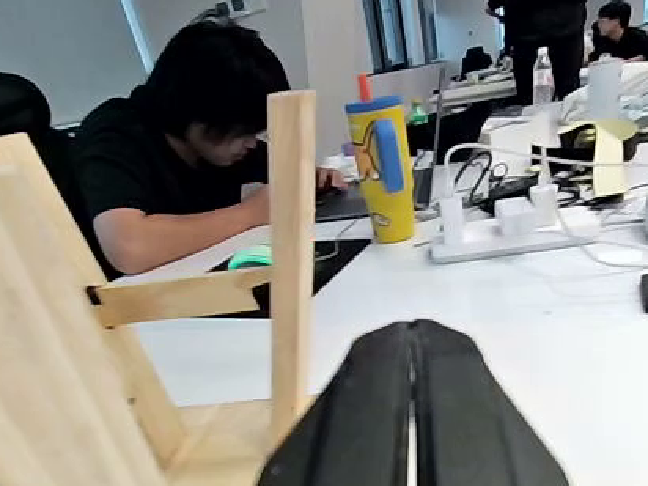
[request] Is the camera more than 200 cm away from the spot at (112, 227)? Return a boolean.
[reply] False
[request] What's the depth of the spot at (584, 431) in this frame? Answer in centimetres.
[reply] 28.1
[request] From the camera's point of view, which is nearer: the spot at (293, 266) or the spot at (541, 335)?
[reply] spot at (293, 266)
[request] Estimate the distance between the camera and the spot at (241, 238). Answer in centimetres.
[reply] 96.6
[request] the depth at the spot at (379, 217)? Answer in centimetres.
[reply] 75.1
